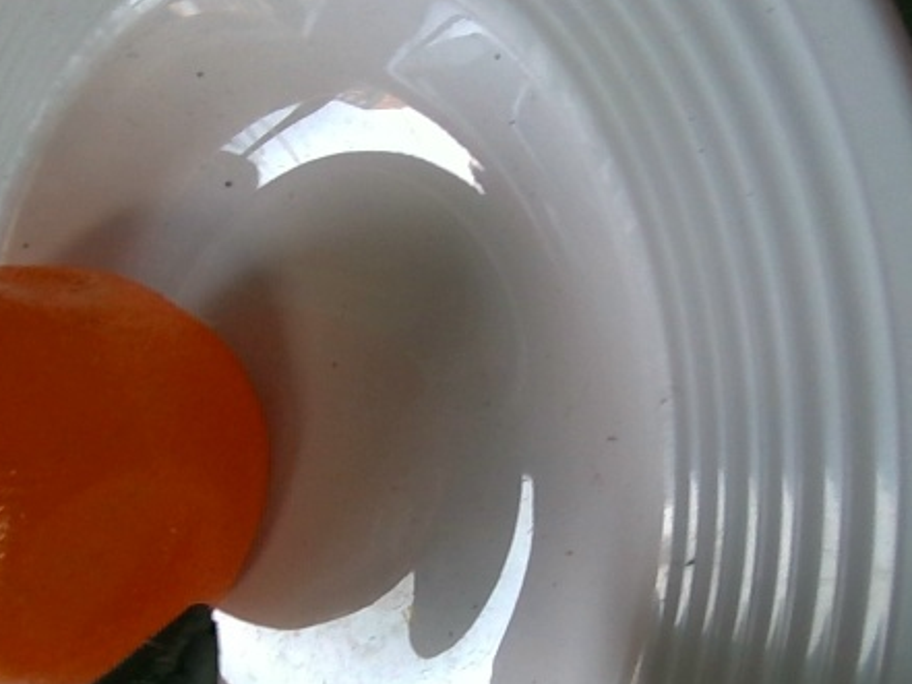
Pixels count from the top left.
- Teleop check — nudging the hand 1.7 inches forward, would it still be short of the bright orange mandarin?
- no
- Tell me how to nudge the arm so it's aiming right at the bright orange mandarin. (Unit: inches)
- 2.6 inches to the left, then 0.4 inches up
